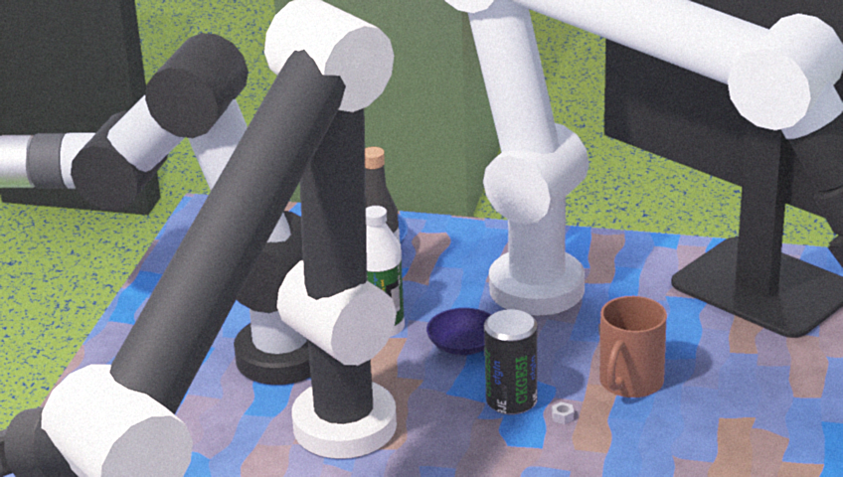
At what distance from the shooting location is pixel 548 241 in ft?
7.76

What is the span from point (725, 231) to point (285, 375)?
6.121 ft

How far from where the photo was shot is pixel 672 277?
8.035 feet

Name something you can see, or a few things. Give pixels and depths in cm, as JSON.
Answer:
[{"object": "bowl", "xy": [458, 330], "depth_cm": 236.4}, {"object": "mug", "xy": [632, 346], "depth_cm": 218.5}]

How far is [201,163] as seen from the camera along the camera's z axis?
7.107 feet

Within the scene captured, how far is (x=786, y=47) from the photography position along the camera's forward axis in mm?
1997

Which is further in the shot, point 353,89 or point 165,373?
point 353,89

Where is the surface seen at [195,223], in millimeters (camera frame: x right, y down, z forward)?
(-228, -16, 1748)

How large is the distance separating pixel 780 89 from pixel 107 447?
90.7cm

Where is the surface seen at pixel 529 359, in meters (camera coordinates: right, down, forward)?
(0.135, 0.151, 2.165)

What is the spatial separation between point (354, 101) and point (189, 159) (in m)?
2.43

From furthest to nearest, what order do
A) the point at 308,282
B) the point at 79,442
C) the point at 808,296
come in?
the point at 808,296, the point at 308,282, the point at 79,442

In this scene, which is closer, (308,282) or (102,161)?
(308,282)

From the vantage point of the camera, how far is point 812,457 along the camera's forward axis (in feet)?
6.92

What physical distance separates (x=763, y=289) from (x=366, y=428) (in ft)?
2.04

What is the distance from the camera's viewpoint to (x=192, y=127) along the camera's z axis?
211.3cm

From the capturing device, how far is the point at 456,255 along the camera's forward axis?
253.9 cm

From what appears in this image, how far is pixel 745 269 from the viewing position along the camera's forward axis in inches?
94.65
